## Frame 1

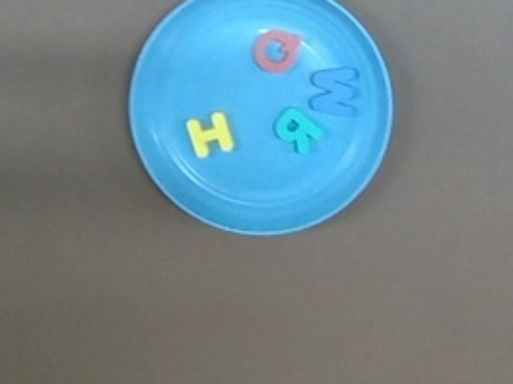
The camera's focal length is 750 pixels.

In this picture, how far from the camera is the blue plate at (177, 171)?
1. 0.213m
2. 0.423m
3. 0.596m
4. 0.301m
3
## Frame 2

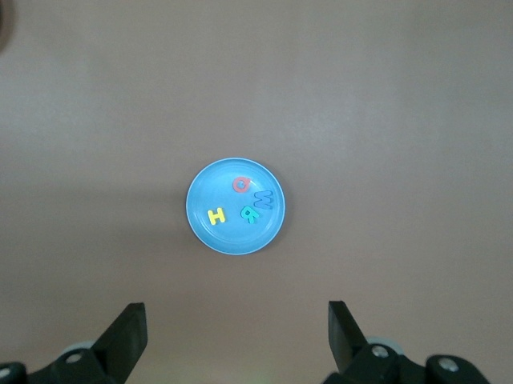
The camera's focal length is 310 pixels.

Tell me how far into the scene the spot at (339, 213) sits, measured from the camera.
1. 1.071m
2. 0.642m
2
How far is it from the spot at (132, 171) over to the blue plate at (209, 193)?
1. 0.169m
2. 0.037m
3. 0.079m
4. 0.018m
1
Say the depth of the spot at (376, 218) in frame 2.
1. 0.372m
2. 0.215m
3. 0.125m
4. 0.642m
4
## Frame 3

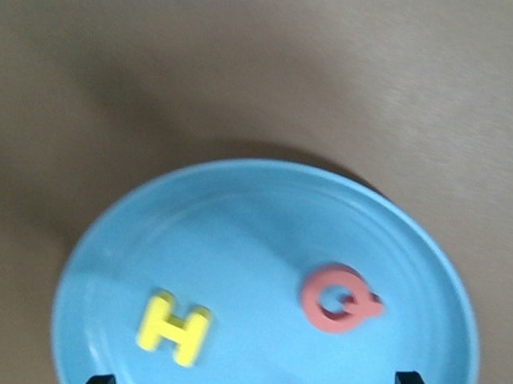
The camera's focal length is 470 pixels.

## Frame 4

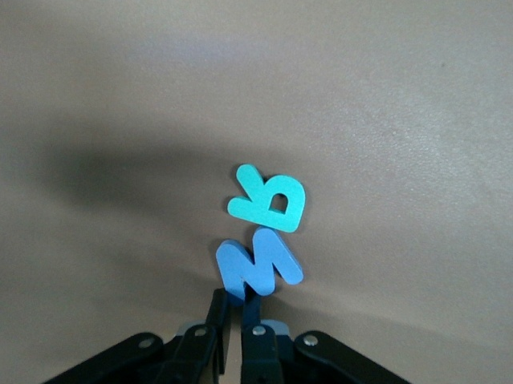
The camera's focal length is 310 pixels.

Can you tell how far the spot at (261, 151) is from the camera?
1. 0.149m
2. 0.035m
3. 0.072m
1
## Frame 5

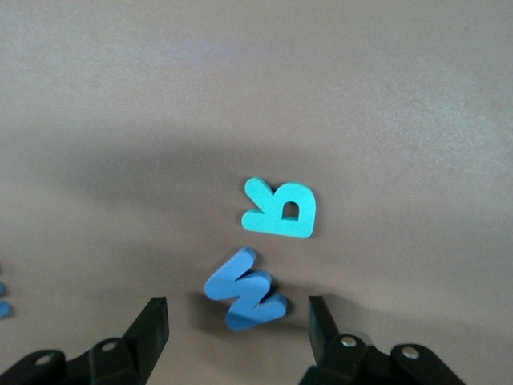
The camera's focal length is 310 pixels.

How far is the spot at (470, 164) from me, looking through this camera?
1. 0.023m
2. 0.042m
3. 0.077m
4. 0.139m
4
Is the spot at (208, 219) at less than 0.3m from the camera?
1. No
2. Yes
2
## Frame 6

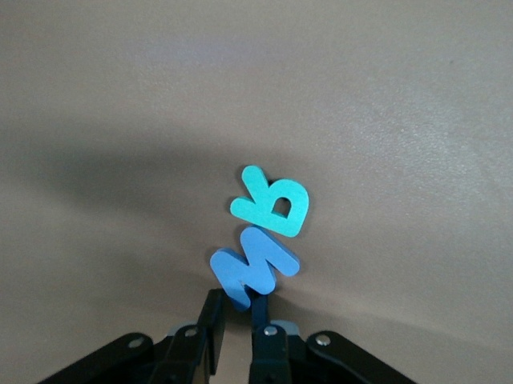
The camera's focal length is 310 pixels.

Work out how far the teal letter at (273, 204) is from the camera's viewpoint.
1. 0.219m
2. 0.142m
2
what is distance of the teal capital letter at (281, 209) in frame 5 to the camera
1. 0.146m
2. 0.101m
1
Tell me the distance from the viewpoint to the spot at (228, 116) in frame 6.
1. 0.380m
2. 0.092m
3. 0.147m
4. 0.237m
3
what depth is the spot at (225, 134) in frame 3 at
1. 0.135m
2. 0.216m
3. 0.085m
2
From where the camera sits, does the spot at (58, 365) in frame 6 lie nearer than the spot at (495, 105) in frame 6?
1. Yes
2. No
2
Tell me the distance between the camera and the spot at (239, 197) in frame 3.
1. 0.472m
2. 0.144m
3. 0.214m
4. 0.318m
3
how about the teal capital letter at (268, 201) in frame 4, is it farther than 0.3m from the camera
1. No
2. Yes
1
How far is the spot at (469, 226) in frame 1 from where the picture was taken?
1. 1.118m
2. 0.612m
2
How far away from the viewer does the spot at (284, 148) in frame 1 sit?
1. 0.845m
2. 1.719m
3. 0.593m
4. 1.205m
3
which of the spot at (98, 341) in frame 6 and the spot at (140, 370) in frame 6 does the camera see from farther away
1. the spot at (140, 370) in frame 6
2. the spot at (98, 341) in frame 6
2
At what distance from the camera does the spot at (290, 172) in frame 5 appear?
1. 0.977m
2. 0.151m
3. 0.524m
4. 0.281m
2
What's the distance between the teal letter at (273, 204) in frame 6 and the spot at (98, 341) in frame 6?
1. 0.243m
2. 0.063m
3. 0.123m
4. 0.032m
3
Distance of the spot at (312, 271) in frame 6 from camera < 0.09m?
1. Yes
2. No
2
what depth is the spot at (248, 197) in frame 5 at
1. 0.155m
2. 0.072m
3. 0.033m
1
